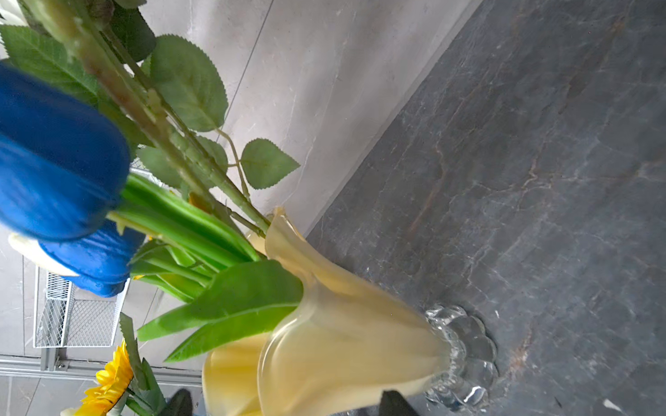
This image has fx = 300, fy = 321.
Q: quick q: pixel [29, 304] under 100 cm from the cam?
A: yes
